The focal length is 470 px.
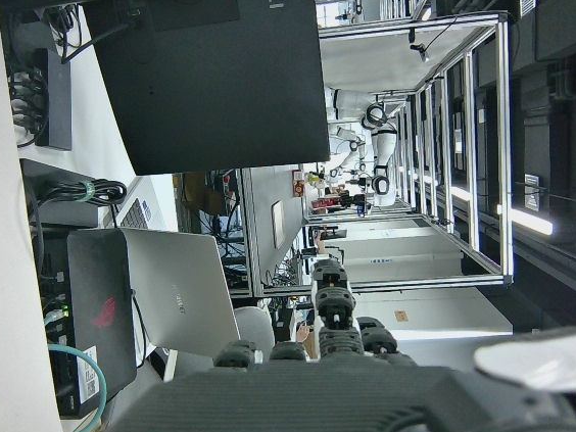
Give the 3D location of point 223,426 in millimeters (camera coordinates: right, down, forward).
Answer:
(-12, 38, 84)

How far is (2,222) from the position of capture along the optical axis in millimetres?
513

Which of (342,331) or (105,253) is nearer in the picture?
(342,331)

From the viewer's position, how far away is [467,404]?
7.1cm

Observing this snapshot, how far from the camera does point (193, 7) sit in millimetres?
643

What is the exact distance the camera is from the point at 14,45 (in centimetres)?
64.1

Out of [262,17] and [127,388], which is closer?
[262,17]

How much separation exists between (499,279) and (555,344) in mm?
2068

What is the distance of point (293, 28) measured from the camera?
63.8 cm

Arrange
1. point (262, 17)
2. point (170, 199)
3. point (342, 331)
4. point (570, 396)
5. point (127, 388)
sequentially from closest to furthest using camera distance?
point (570, 396) → point (342, 331) → point (262, 17) → point (127, 388) → point (170, 199)

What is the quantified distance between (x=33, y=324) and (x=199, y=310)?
357mm

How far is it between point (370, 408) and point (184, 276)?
2.589 feet

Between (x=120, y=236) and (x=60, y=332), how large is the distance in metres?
0.189

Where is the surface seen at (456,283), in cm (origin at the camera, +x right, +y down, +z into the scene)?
(71.5, 28.7, 201.1)

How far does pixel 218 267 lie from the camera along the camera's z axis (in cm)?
78.5

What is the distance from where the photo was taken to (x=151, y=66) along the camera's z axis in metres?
0.697

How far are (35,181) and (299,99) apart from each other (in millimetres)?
375

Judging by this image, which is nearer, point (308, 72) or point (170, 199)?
point (308, 72)

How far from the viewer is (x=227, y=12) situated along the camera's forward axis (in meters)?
0.639

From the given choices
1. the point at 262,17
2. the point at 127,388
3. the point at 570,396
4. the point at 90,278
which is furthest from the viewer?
the point at 127,388

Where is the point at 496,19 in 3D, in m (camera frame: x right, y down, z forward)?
(0.804, -0.755, 1.844)

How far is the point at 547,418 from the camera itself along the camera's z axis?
6.7cm

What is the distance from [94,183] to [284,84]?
31.7 cm
